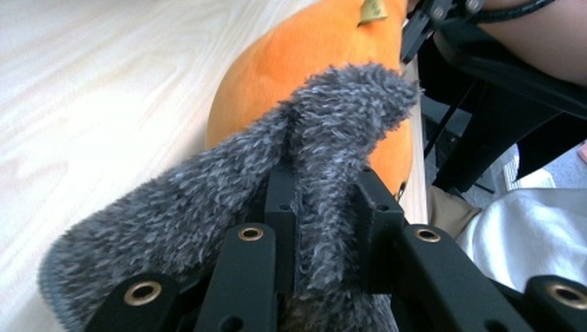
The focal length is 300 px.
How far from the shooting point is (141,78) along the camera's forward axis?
0.743ft

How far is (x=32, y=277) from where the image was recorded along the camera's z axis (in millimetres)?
135

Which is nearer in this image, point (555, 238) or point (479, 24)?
point (555, 238)

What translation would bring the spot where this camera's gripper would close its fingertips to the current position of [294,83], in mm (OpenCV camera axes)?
(-9, -39, 1)

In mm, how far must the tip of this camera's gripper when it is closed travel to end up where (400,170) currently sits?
41

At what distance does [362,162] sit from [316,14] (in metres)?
0.089

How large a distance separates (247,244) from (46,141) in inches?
6.89

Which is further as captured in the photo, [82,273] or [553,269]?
[553,269]

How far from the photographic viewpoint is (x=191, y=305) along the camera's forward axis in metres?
0.064

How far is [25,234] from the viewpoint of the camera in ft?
0.470

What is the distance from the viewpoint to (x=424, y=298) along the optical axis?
57mm

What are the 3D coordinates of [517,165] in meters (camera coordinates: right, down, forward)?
(1.017, -0.004, 1.356)

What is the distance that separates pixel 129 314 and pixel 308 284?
0.130 ft

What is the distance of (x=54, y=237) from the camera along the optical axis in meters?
0.147

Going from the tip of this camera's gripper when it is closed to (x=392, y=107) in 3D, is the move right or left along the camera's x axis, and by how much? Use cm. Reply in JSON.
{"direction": "right", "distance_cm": 2.3}

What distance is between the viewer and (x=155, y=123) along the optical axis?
8.09 inches

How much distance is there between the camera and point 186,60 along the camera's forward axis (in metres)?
0.254

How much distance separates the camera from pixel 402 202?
0.234 metres

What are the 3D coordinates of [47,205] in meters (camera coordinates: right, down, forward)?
(-0.127, 0.020, 0.154)

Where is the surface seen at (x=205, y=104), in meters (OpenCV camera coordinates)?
(-0.068, -0.047, 0.231)

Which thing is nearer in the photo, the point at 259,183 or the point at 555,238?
the point at 259,183

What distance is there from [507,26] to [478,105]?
0.145m

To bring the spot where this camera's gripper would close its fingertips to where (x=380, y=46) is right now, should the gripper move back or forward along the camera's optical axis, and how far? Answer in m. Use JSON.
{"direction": "forward", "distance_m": 0.030}

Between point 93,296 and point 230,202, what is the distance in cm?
4.1

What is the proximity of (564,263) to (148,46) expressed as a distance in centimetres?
40.2

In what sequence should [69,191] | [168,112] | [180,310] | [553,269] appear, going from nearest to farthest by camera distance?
[180,310] < [69,191] < [168,112] < [553,269]

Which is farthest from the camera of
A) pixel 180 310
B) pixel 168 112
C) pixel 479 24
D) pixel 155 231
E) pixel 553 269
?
pixel 479 24
